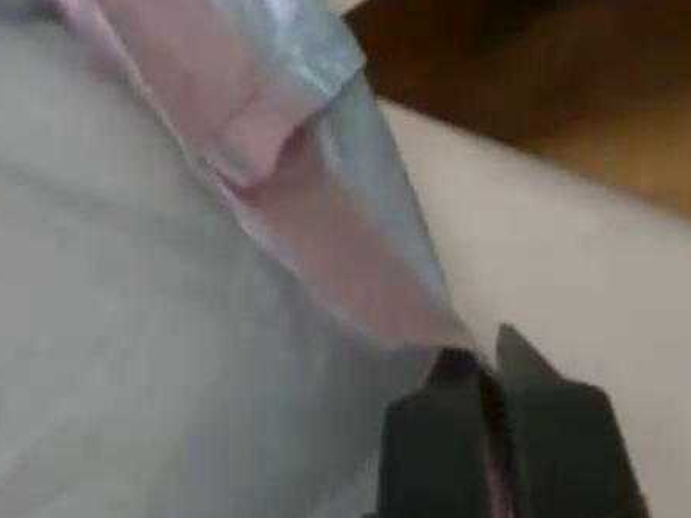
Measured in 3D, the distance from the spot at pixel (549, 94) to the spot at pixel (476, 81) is 9.9 centimetres.
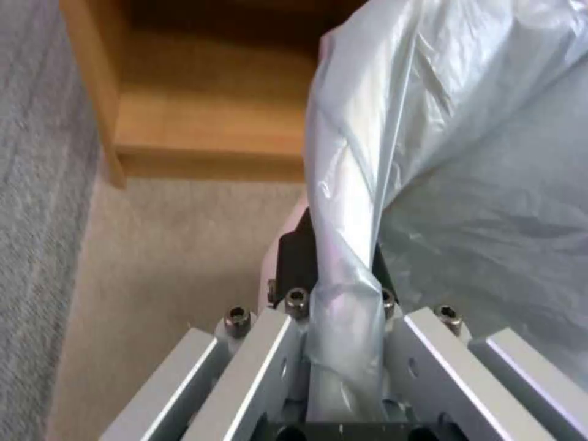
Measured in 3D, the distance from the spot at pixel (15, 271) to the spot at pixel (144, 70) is 25.9 centimetres.
